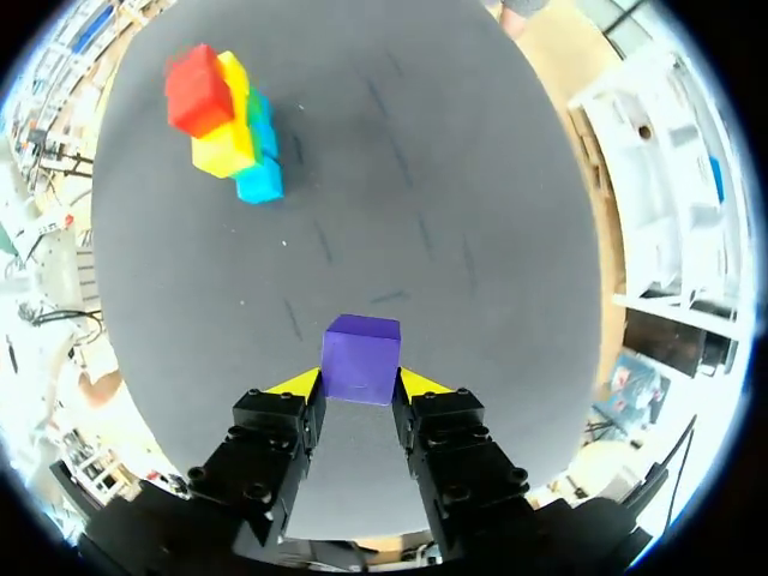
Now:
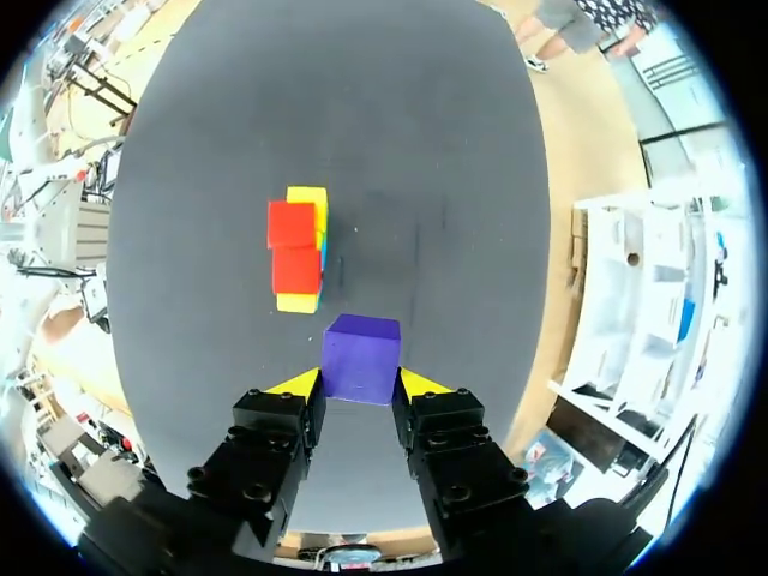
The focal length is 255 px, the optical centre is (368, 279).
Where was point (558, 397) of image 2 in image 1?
[627, 310]
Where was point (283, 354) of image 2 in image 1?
[258, 275]
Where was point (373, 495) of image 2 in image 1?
hidden
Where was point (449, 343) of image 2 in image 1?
[472, 195]
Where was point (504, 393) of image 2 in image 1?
[576, 261]
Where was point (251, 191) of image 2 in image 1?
hidden
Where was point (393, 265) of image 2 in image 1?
[356, 122]
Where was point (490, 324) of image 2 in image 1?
[514, 163]
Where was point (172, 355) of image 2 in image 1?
[157, 333]
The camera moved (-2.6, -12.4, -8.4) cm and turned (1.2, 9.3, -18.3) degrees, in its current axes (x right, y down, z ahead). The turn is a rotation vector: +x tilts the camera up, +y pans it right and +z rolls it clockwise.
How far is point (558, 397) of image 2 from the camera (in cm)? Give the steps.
Match in image 1: (627, 310)
Lens distortion: too large to triangulate
Depth ≈ 120.4 cm
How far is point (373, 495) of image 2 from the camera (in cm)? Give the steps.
Match in image 1: hidden, so can't triangulate
Depth ≈ 32.1 cm
